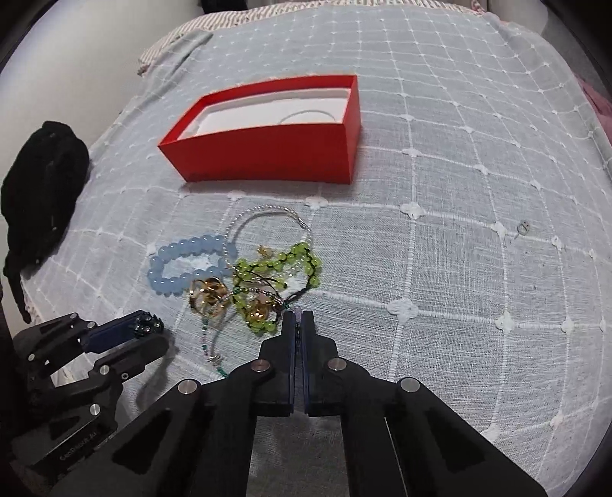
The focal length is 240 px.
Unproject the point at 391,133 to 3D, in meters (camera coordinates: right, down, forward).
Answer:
(0.091, -0.124, 0.196)

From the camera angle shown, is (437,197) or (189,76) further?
(189,76)

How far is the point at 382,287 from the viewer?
0.431 feet

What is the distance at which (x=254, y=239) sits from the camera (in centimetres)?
17.1

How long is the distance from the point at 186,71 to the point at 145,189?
26.43 inches

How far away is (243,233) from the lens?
17.6 cm

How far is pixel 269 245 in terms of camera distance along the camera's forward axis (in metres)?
0.166

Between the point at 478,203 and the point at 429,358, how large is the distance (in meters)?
0.125

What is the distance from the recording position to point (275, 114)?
186mm

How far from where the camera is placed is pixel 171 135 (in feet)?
0.629

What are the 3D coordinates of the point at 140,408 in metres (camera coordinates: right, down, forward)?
(-0.120, 0.114, 0.119)

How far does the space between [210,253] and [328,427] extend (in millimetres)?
145

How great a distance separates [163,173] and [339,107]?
0.224 meters

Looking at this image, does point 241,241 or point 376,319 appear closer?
point 376,319

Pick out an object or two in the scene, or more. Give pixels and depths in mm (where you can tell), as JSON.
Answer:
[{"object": "pale blue checked bedspread", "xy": [459, 229], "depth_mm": 134}, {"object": "strand", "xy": [298, 314]}, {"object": "black bag", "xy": [42, 192]}]

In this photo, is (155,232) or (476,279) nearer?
(476,279)

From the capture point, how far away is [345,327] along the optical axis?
0.411ft

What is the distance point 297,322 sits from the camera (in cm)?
11.6
